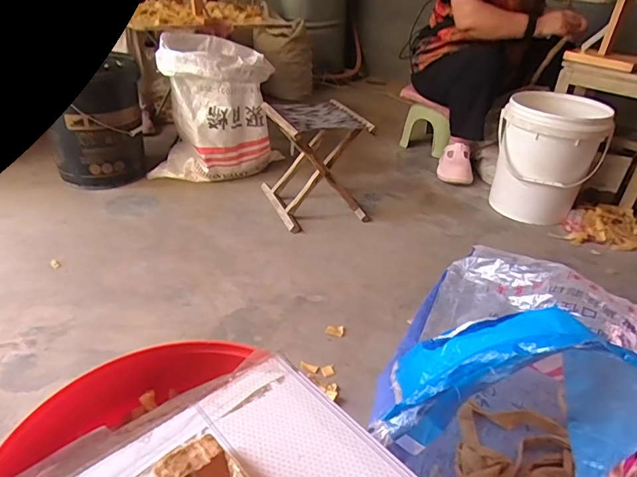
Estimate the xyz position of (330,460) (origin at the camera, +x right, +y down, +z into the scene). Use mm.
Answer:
(9, 177, 360)

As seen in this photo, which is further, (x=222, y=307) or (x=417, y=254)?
(x=417, y=254)

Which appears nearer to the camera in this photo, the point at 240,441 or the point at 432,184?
the point at 240,441

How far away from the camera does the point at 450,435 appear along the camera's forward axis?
773 millimetres

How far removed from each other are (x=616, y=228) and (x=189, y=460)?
4.858 feet

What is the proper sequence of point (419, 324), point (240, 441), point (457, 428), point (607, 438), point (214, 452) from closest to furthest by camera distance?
point (214, 452), point (240, 441), point (607, 438), point (457, 428), point (419, 324)

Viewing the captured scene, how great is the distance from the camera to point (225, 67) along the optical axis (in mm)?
1359

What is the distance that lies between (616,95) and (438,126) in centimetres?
59.9

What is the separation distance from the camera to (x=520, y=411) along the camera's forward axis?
0.802 m

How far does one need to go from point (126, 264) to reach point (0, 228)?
0.397 meters

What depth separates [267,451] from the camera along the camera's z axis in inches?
14.34

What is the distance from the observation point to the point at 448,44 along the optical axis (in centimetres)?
154.8

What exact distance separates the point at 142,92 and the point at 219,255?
1153 mm

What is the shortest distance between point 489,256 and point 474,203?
0.498 metres

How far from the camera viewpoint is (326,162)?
4.343ft

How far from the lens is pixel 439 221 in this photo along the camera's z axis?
1.434 metres

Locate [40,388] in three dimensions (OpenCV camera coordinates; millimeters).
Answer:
(-506, 274, 826)

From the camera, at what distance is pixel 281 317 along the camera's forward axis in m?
1.013

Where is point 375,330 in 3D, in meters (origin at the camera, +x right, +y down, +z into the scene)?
(0.126, 0.202, 0.995)

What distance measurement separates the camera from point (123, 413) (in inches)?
18.10

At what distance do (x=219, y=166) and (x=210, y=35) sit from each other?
0.444 metres

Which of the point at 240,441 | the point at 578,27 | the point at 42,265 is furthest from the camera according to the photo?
the point at 578,27
